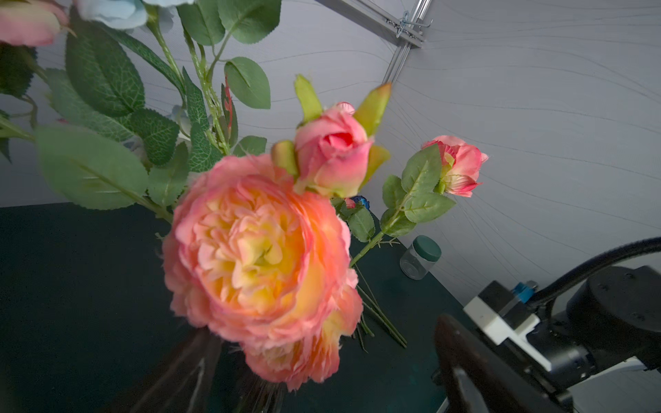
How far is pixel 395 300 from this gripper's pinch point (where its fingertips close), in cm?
60.2

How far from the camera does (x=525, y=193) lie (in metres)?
0.60

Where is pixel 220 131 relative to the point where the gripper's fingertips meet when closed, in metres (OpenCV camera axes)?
(-0.085, -0.102, 0.089)

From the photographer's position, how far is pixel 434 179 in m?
0.27

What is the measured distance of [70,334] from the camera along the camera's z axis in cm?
35.8

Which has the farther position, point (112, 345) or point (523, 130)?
point (523, 130)

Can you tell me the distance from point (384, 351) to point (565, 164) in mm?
583

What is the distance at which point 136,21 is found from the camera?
0.392ft

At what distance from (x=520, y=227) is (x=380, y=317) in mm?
443

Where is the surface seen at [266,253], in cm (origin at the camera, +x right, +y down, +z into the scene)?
(-2.2, 1.8, 8.2)

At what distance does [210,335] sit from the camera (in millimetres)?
86

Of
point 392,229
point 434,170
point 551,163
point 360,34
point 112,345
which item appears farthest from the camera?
point 360,34

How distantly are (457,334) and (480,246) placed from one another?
0.76m

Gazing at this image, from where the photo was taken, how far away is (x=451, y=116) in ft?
2.39

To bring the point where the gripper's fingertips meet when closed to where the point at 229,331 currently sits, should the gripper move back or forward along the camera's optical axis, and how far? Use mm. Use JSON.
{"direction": "back", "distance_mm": 19}

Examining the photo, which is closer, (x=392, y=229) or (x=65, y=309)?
(x=392, y=229)

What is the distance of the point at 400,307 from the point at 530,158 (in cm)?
49.0

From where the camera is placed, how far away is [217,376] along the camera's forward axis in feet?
1.25

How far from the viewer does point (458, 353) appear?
0.265ft

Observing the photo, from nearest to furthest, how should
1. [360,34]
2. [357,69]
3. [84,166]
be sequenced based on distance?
[84,166] → [360,34] → [357,69]

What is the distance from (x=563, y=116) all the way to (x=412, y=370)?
2.104 feet

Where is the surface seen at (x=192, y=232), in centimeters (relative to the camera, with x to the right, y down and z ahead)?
(-4.5, 1.0, 7.7)

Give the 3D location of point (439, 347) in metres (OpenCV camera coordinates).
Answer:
(0.046, 0.056, 0.094)

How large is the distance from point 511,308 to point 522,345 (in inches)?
1.45

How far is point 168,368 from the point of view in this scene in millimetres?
66

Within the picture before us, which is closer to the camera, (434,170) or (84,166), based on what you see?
(84,166)

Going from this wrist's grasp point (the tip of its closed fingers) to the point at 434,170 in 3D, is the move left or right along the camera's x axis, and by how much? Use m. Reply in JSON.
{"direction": "right", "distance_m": 0.124}
